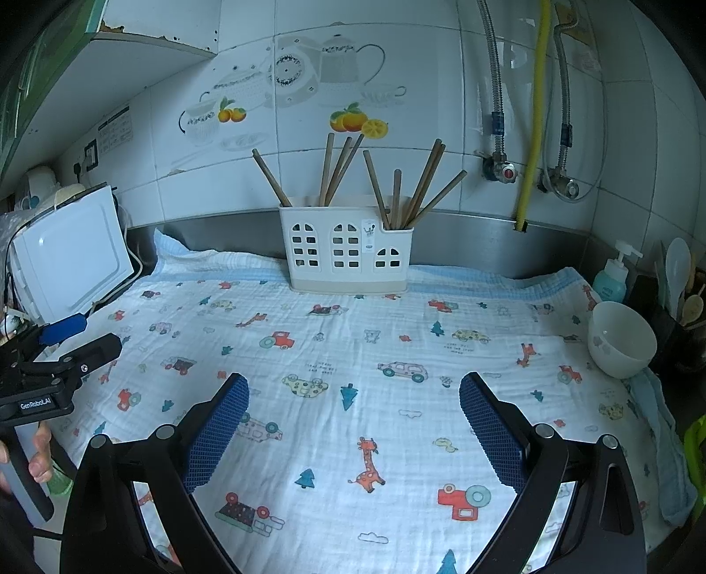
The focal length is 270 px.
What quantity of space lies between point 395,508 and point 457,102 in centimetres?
54.5

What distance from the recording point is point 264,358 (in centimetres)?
31.1

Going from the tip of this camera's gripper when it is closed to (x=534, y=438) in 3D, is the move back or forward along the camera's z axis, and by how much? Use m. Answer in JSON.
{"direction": "back", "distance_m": 0.073}

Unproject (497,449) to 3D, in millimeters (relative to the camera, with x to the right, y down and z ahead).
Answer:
(45, 46, 66)

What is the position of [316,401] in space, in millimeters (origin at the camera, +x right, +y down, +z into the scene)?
(-36, 102, 259)

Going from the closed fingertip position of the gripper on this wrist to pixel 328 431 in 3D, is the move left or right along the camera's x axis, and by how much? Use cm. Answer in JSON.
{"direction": "left", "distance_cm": 2.3}

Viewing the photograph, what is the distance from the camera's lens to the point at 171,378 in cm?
27.6

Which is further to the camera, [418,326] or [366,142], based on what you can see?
[366,142]

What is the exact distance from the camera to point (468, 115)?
35.1cm

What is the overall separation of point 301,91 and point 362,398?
19.04 inches

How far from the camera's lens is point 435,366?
294mm

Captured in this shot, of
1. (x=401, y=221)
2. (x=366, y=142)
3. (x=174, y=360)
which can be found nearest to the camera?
(x=174, y=360)

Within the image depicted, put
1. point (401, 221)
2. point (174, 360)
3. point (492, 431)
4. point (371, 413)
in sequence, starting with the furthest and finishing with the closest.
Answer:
point (401, 221) → point (174, 360) → point (371, 413) → point (492, 431)

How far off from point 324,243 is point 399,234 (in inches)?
4.25

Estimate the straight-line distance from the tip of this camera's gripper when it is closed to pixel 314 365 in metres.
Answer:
0.181

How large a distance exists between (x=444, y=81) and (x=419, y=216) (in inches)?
10.19

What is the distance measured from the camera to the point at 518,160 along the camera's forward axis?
0.374m

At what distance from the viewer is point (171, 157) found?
0.441 metres

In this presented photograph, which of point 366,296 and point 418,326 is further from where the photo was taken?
point 366,296

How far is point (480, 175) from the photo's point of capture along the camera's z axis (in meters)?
0.406

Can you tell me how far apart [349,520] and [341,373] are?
159mm

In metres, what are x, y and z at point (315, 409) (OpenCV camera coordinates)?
(-0.036, 0.108, 0.251)

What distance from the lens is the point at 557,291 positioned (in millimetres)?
367

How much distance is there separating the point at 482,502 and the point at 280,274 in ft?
1.493

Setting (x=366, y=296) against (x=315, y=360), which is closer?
(x=315, y=360)

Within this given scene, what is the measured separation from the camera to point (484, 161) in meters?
0.388

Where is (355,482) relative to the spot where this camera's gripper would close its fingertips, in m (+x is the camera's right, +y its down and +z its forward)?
(0.002, 0.113, 0.058)
